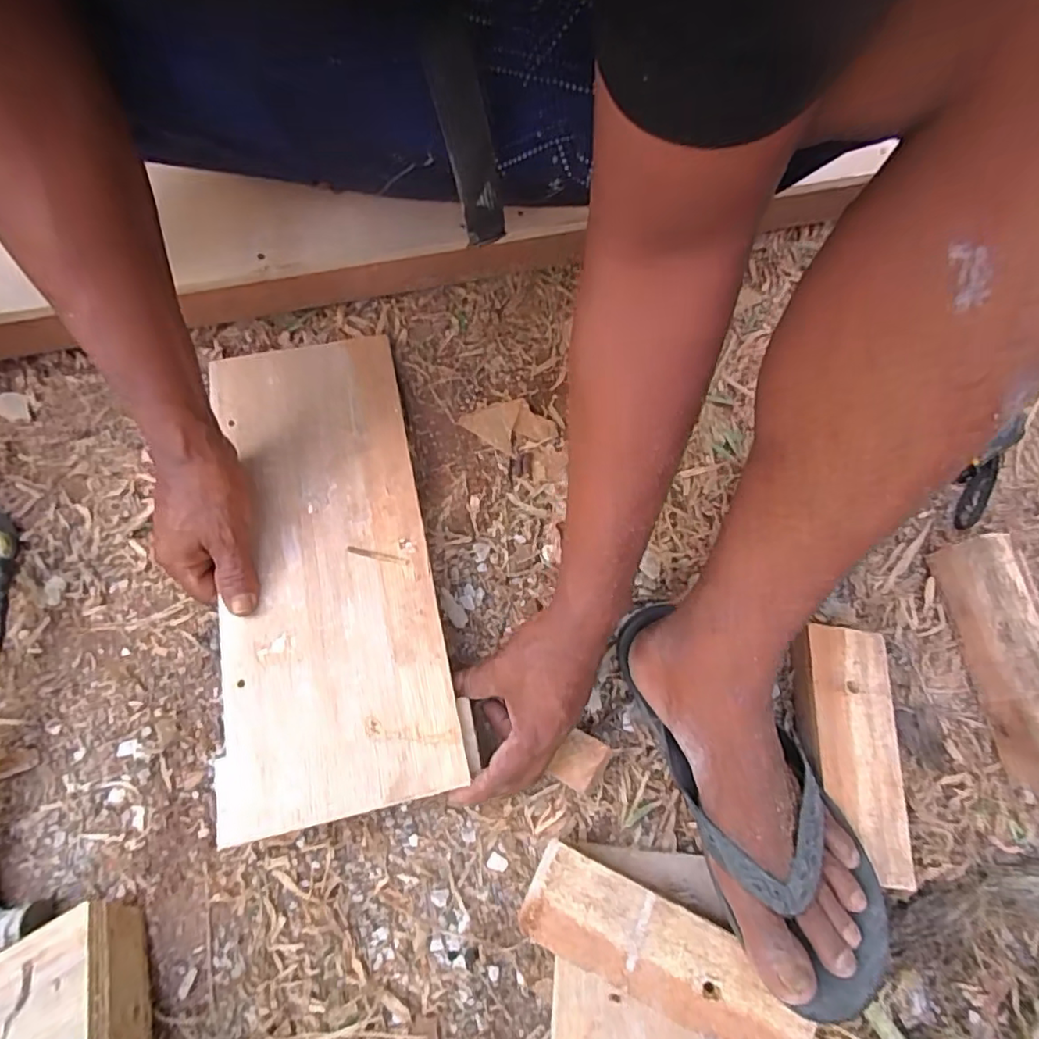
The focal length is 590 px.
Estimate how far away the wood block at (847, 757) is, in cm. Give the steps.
Opposite edges: (848, 627), (884, 888)
True span ≈ 19.5 cm
Span in pixels = √((884 - 848)² + (888 - 627)²) = 263 px
Distance from the camera = focal length · true span / span in pixels = 590 · 19.5 / 263 = 43.7 cm
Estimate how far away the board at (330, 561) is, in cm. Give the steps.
Opposite edges: (276, 352), (346, 818)
True span ≈ 36.8 cm
Span in pixels = √((346 - 276)² + (818 - 352)²) = 471 px
Distance from the camera = focal length · true span / span in pixels = 590 · 36.8 / 471 = 46.1 cm
